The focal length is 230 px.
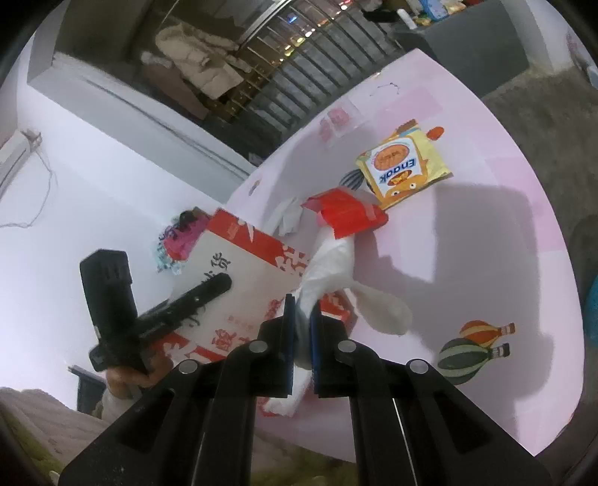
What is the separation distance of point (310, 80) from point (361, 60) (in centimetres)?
55.6

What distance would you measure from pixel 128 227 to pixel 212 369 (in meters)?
1.81

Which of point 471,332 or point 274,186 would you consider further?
point 274,186

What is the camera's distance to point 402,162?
0.801 feet

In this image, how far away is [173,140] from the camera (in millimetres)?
1230

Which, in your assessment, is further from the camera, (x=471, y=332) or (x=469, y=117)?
(x=469, y=117)

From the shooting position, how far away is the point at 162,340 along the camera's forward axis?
17.1cm

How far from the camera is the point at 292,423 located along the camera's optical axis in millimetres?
202

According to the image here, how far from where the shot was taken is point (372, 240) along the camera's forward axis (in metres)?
0.24

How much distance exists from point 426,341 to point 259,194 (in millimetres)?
519

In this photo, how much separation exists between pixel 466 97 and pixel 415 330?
30.2 centimetres

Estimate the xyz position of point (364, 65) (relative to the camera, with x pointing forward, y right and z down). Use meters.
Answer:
(1.648, 0.565, -1.744)

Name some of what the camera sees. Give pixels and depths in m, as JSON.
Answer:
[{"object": "snack packet", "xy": [404, 168], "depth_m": 0.239}]

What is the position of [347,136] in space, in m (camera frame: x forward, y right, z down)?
(0.369, 0.073, -0.195)

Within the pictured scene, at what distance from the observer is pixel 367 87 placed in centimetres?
38.9

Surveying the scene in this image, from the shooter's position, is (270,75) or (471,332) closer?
(471,332)

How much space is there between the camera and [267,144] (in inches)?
91.34

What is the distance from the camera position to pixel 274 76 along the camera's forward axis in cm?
184.6
